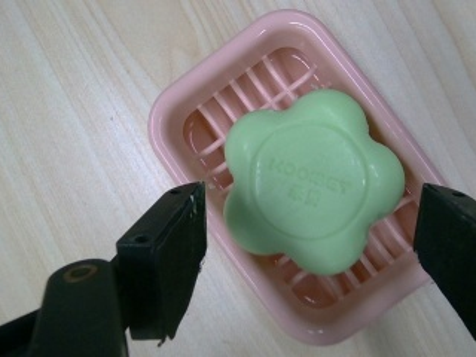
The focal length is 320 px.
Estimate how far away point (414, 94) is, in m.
0.15
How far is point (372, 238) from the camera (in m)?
0.14
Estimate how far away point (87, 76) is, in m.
0.17
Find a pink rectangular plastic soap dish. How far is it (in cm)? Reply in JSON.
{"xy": [283, 60], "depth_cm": 14.2}
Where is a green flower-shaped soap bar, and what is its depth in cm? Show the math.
Location: (320, 177)
Endpoints: (253, 112), (358, 256)
Apparent size = √((358 - 253)² + (256 - 112)²) = 178 px
True size ≈ 6.1 cm
Depth = focal length × true size / apparent size = 320 × 6.1 / 178 = 11.0 cm
